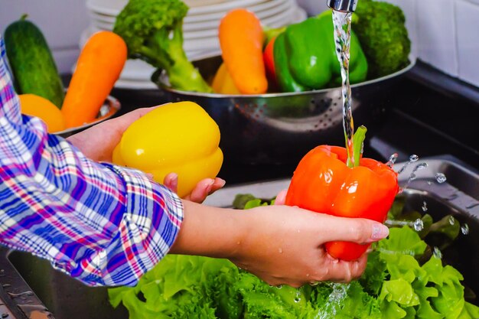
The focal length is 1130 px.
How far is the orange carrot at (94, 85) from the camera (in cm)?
138.4
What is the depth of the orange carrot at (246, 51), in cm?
134.6
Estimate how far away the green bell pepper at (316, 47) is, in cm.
130.3
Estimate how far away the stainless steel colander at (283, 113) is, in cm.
130.1
